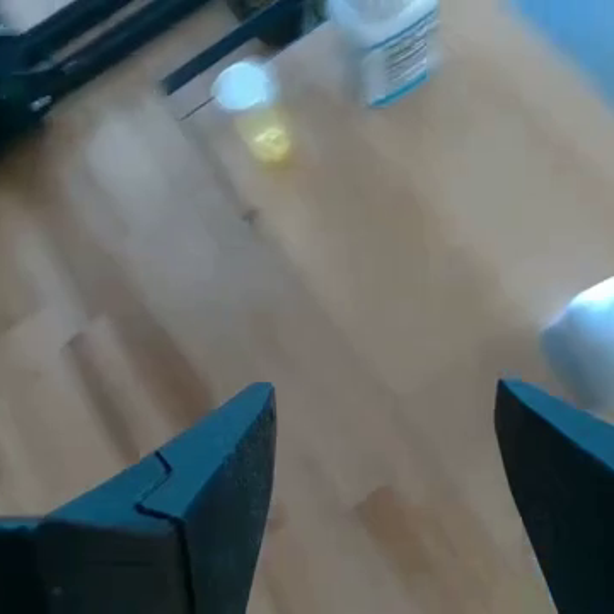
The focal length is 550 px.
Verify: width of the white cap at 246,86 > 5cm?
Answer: No.
